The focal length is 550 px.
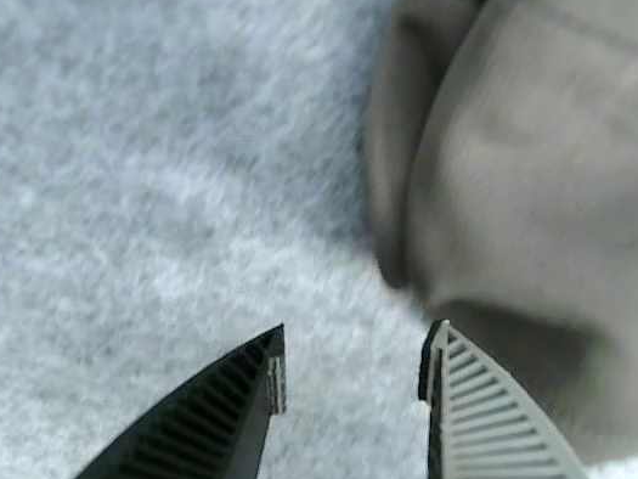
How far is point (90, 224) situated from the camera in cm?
12.7

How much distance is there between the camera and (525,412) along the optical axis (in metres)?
0.093

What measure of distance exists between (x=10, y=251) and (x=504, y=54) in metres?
0.117

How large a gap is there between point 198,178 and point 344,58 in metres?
0.040

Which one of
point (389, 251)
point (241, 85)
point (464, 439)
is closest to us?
point (464, 439)

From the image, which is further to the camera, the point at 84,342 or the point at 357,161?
the point at 84,342

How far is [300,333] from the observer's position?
5.87 inches

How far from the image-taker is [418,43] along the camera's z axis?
111mm

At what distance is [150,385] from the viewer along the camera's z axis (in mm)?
156

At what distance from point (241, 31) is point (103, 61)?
2.7 centimetres

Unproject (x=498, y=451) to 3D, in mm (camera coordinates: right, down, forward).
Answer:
(28, 33, 85)

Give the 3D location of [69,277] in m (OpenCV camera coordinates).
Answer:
(-0.061, 0.009, 0.134)

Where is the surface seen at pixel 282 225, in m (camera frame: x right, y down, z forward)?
(-0.009, -0.003, 0.131)

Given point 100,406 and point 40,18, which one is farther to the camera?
point 100,406

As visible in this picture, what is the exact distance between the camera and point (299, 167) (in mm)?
123

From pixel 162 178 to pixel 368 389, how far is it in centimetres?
8.7

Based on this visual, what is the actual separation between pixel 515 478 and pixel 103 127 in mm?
100

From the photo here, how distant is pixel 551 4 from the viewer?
0.105 meters

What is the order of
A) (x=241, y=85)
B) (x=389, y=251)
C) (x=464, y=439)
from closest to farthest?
(x=464, y=439) < (x=241, y=85) < (x=389, y=251)

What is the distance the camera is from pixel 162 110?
0.114 meters

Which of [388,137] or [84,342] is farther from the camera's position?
[84,342]

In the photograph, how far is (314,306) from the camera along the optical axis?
0.145 metres

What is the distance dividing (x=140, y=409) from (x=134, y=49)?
0.340 ft
